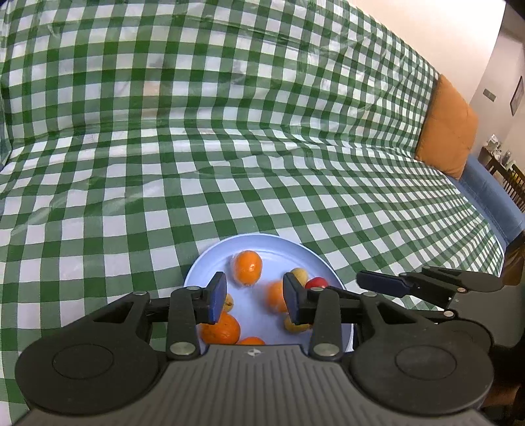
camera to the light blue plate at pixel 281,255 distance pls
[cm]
About 32.5 centimetres.
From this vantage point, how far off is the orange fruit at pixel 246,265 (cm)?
Close to 27.6 centimetres.
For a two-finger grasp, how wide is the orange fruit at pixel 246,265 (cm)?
Just about 3.4 centimetres.
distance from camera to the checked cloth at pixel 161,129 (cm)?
Estimated at 46.0 centimetres.
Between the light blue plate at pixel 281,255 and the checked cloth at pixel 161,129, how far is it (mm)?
Somewhere around 358 millimetres.
